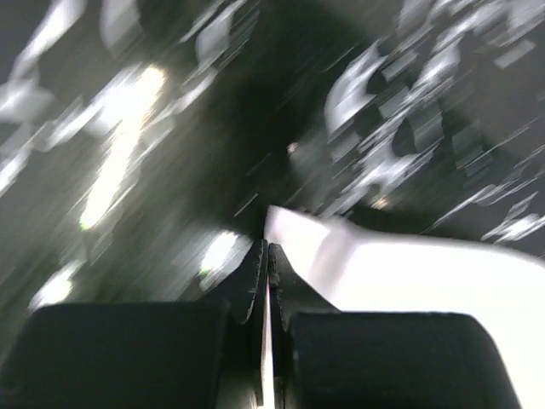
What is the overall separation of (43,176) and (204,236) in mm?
67

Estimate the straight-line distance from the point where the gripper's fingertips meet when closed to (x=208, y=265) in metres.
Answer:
0.031

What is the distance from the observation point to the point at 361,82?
4.97 inches

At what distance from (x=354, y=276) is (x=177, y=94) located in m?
0.116

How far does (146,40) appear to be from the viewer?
0.368ft

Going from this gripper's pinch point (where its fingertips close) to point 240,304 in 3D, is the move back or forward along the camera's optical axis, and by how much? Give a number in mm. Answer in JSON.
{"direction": "back", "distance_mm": 65}

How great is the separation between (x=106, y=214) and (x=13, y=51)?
6.4 centimetres

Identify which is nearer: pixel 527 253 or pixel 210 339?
pixel 210 339

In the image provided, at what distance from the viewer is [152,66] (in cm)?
11.6

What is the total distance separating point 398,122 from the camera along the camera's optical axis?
135mm

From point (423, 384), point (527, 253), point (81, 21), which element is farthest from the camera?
point (527, 253)

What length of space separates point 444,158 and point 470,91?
0.028 m

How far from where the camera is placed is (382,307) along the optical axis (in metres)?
0.179

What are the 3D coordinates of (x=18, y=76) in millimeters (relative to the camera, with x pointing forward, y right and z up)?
(113, -88, 45)

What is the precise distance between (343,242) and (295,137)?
56 mm

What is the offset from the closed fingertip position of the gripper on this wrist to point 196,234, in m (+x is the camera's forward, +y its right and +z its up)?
(-0.001, -0.033, 0.007)

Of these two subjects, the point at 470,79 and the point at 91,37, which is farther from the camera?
the point at 470,79

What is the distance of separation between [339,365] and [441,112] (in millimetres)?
127

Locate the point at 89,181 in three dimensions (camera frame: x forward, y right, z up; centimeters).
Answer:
(13.1, -7.3, 1.1)

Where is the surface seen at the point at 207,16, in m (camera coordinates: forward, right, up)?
(0.111, -0.022, 0.064)

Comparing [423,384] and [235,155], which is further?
[235,155]

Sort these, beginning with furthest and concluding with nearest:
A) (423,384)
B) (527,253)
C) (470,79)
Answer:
(527,253) > (470,79) > (423,384)

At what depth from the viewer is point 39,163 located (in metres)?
0.126

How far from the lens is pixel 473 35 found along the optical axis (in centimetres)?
12.3

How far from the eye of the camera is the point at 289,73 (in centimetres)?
12.2

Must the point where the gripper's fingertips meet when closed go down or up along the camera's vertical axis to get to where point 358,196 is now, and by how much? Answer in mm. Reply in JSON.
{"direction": "up", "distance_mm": 24}

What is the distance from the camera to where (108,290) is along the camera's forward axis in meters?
0.156
